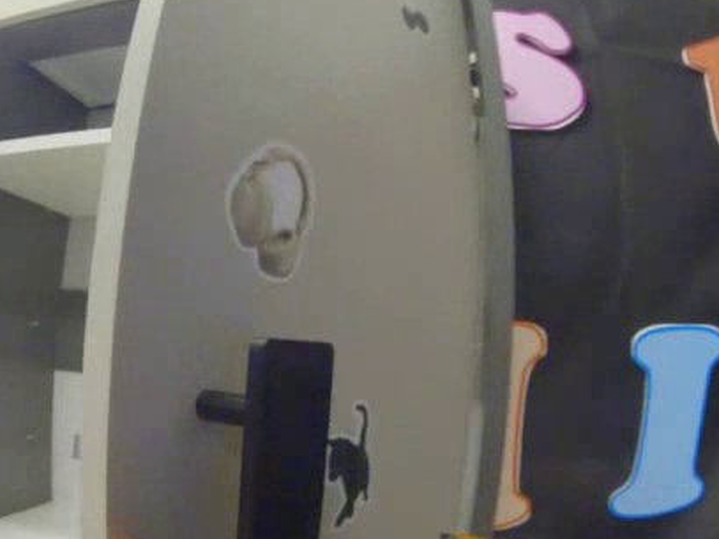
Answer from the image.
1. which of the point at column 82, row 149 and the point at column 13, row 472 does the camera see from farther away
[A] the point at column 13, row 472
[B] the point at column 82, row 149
[A]
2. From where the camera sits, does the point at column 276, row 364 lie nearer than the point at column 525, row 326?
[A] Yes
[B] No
[A]
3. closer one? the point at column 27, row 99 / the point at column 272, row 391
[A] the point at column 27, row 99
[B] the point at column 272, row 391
[B]
